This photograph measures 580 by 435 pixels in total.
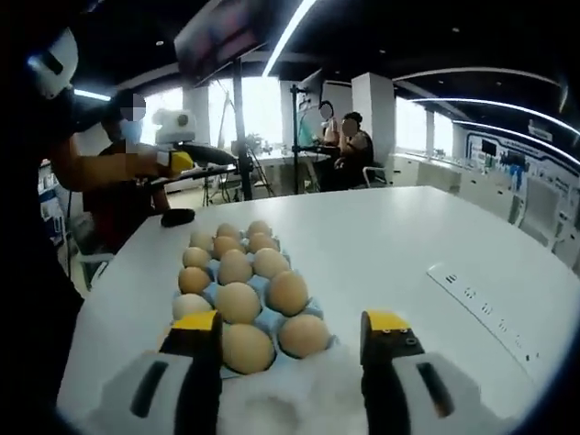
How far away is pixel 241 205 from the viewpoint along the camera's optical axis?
46.8 centimetres

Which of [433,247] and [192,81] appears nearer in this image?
[433,247]

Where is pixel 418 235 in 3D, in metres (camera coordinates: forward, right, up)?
(0.289, 0.230, -0.030)

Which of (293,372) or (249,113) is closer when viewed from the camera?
(293,372)

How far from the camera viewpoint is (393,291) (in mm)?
189

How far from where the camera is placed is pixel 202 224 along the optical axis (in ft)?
1.26

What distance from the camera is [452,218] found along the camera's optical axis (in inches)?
13.13

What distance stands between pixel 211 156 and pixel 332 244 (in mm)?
244

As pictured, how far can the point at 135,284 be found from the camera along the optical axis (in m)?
0.21

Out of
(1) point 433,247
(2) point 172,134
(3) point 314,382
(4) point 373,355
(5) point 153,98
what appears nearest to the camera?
(4) point 373,355

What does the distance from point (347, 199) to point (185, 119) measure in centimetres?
39.9

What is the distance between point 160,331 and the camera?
0.479 ft

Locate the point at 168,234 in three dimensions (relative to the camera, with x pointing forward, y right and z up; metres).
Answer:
(0.353, -0.260, -0.034)

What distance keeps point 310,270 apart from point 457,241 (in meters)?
0.28

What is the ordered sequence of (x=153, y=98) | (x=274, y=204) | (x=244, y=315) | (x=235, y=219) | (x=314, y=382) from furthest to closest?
(x=153, y=98)
(x=274, y=204)
(x=235, y=219)
(x=244, y=315)
(x=314, y=382)

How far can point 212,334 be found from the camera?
79 millimetres

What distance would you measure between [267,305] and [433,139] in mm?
6419

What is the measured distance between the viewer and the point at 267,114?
3818mm

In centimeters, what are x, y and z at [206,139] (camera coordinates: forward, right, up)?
(369.3, -183.3, 172.7)

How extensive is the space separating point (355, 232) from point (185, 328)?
0.29 metres

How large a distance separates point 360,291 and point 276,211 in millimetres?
263

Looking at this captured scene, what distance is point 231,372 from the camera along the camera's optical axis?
3.76 inches

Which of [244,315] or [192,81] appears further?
[192,81]
